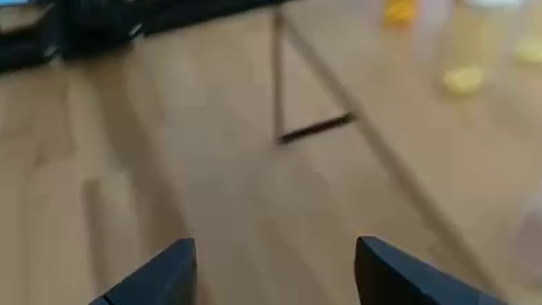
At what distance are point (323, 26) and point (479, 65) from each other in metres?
0.11

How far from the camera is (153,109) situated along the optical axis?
0.49 m

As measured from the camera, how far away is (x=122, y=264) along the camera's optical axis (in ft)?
1.19

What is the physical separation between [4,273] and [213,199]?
7.47 inches

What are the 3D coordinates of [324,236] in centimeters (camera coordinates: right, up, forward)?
(4.5, -7.1, 37.8)

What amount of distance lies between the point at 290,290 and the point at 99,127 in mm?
276

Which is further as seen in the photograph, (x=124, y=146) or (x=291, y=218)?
(x=124, y=146)

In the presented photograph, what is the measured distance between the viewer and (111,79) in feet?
1.75

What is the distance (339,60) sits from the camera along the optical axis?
11.93 inches

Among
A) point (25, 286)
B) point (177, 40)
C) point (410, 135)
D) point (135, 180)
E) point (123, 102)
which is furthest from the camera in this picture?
point (177, 40)

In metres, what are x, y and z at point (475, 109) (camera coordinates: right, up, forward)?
(0.116, 0.024, 0.266)

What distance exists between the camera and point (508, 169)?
0.24 m

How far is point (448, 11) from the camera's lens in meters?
0.33

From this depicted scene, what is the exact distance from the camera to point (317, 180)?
1.380ft

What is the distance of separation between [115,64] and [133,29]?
0.168 ft

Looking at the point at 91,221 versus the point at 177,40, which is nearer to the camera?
the point at 91,221

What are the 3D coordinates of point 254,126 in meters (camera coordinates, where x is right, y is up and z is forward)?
(-0.018, 0.027, 0.472)

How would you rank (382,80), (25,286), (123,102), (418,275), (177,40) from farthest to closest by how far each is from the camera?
(177,40) → (123,102) → (25,286) → (382,80) → (418,275)

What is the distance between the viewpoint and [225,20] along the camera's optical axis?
0.61 m

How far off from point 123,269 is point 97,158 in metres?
0.14

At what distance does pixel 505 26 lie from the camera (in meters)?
0.24

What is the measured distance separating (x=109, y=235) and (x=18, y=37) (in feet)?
1.11

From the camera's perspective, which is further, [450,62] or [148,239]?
[148,239]
